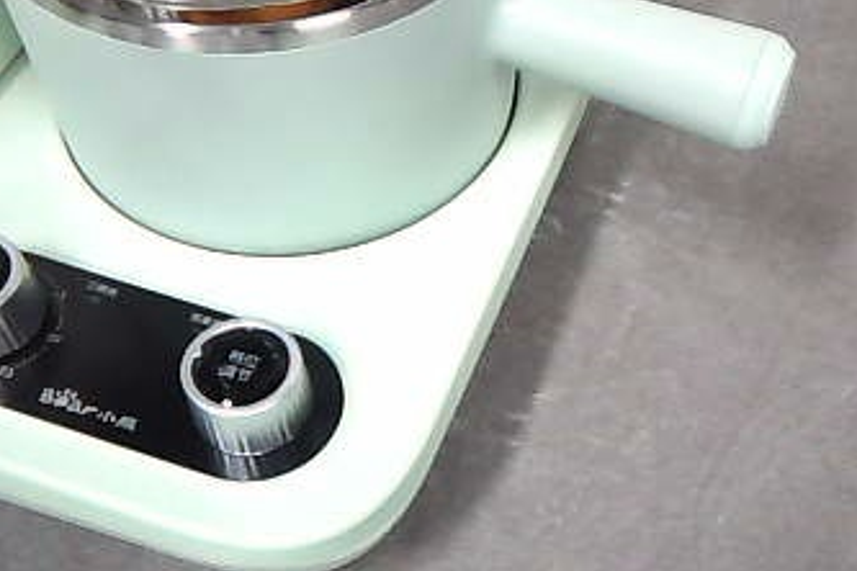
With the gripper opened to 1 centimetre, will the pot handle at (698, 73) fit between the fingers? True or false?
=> False
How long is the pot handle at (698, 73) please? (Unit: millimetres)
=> 82 millimetres
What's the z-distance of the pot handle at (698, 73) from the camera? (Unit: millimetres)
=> 311 millimetres
